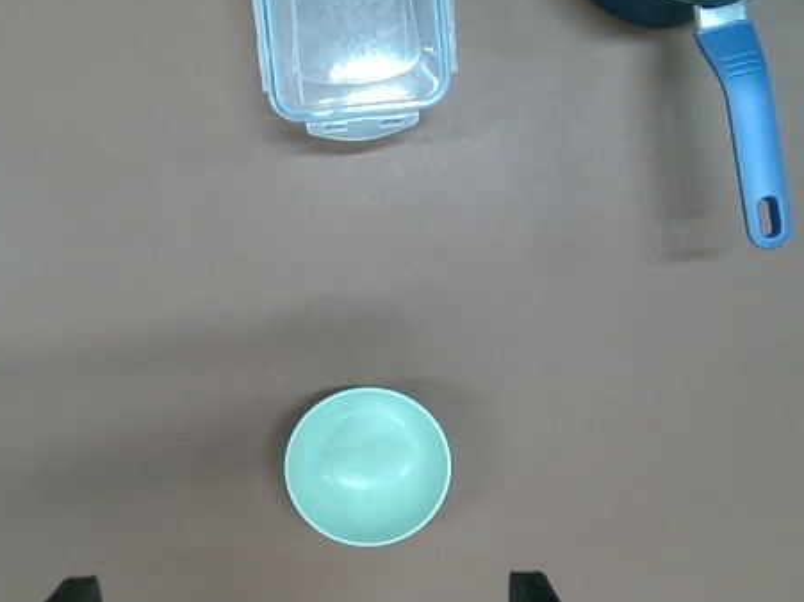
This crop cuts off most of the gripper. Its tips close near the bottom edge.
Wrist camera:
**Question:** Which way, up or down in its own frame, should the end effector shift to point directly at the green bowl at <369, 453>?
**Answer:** down

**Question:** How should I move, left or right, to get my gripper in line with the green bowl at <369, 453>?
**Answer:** right

